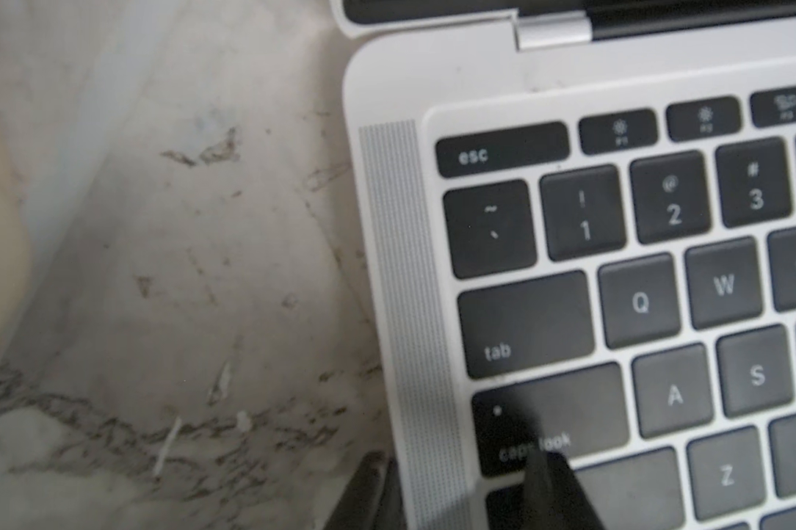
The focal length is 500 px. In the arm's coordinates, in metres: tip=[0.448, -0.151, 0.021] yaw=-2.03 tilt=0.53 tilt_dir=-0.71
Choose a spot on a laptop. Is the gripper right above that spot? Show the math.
Laptop: at (749, 1)
Where the gripper would land: (460, 474)
Offset right in the image ~ 0.060 m
Offset up in the image ~ 0.088 m
Image right, in the arm's axes = (cos(yaw), sin(yaw)) = (cos(-2.03), sin(-2.03)) = (-0.443, -0.896)
Image up, in the arm's axes = (-sin(yaw), cos(yaw)) = (0.896, -0.443)
Move = offset right * image right + offset up * image up = 0.060 * (-0.443, -0.896) + 0.088 * (0.896, -0.443) = (0.052, -0.093) m
New position = tip + move = (0.448, -0.151) + (0.052, -0.093) = (0.500, -0.244) m
Distance to move = sqrt(0.052**2 + (-0.093)**2) = 0.107 m
Lined up (within 0.02 m)? 0.107 >= 0.02, so no
